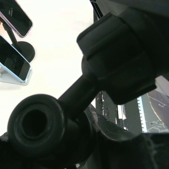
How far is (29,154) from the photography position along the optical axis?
5.8cm

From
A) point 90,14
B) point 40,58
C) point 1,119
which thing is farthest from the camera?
point 90,14

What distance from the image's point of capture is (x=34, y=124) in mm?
65

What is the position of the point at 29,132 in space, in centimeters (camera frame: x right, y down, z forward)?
(-2.3, 2.0, 6.2)

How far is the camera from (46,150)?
6.0 cm

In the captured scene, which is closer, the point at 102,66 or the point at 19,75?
the point at 102,66

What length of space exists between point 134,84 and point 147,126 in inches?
17.47

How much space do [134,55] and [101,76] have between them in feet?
0.059

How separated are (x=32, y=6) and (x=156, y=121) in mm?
704

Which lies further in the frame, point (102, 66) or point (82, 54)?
point (82, 54)

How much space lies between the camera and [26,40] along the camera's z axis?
1.963 ft

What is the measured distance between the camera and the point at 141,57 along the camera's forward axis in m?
0.073

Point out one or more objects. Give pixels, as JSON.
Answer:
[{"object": "silver metal stand", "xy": [11, 78]}]

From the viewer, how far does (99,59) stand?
72 millimetres

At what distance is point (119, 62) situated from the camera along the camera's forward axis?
0.073m

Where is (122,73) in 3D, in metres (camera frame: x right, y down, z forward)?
(0.017, -0.005, 0.073)

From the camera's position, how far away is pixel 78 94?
7.6cm
